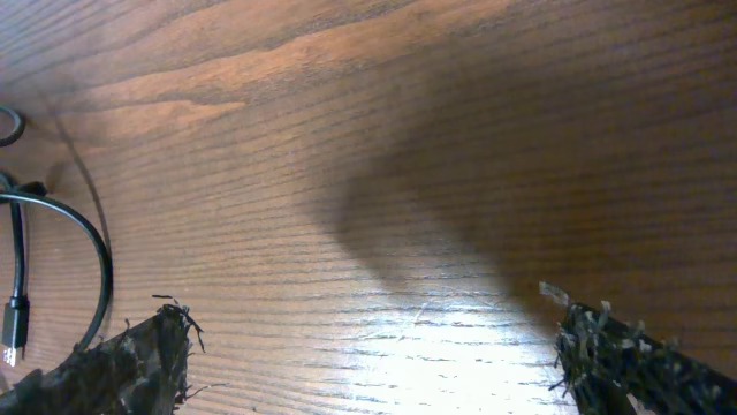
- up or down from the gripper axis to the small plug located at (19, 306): Down.
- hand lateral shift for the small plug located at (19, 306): 22 cm left.
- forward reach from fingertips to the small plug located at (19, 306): 12 cm.
